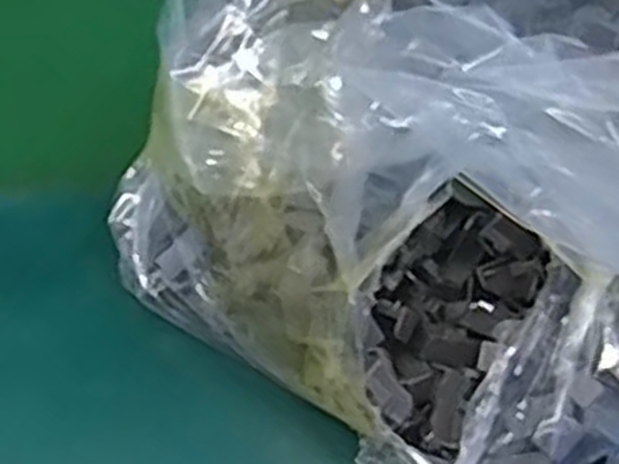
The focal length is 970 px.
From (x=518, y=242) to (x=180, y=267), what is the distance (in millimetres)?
116

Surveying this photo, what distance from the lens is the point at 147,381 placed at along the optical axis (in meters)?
0.34

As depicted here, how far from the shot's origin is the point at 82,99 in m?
0.41

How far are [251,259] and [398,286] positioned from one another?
5.4 cm

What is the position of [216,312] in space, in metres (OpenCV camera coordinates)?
(-0.031, 0.027, 0.324)

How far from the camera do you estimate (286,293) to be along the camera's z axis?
11.89 inches

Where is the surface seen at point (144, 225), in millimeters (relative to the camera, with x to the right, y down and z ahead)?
(-58, -2, 347)

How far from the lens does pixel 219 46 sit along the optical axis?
31.3 cm

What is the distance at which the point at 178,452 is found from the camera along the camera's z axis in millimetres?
331

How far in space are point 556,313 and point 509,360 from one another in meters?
0.02

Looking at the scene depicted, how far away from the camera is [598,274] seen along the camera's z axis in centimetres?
28.6

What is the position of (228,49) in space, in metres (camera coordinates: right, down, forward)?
(-0.025, -0.057, 0.314)

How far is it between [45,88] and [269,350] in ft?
0.56

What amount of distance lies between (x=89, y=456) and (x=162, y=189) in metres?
0.10

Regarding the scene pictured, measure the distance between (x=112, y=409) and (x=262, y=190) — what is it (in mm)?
99

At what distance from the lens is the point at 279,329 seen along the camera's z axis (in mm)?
309

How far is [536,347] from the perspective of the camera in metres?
0.29

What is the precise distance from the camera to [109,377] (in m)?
0.35
